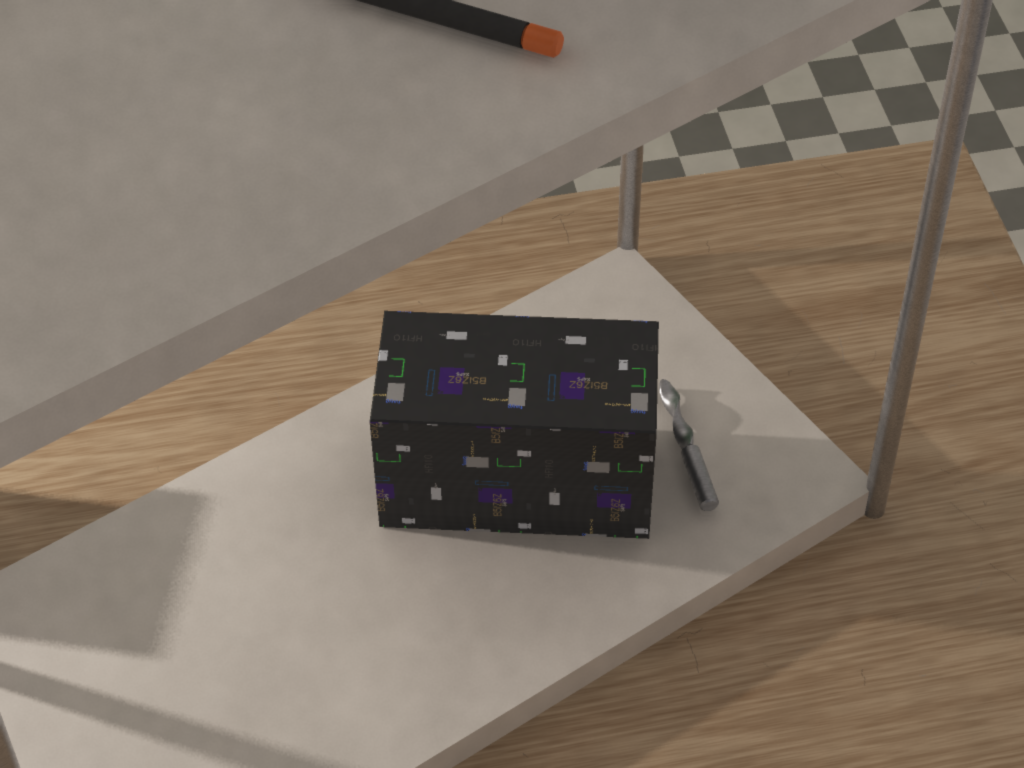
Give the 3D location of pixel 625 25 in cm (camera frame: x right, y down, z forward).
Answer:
(3.7, -11.7, 69.4)

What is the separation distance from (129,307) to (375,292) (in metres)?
0.452

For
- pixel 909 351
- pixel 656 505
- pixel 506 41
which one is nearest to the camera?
pixel 506 41

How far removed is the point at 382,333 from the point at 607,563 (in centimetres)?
14.2

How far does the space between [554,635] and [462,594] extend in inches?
1.78

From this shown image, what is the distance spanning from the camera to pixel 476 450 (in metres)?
0.900

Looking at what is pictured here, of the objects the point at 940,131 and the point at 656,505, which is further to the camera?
the point at 656,505

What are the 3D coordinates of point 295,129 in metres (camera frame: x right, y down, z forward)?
(-0.068, -0.080, 0.663)

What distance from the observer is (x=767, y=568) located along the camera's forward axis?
3.107 ft

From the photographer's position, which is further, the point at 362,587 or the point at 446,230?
the point at 362,587

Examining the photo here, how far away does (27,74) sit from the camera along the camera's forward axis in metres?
0.681

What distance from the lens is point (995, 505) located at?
3.198 feet

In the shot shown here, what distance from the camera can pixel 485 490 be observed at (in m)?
0.921

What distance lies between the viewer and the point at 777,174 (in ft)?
3.663

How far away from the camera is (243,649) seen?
906mm

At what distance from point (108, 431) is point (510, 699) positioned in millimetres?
250

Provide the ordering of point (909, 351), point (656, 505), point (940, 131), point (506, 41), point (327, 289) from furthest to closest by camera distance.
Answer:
point (656, 505) → point (909, 351) → point (940, 131) → point (506, 41) → point (327, 289)

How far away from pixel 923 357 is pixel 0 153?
0.524 m

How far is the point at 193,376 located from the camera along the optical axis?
1029 millimetres

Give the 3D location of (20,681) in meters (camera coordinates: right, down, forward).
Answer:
(-0.208, 0.126, 0.897)

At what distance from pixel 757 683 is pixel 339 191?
36.4cm

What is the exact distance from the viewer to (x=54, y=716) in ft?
2.905
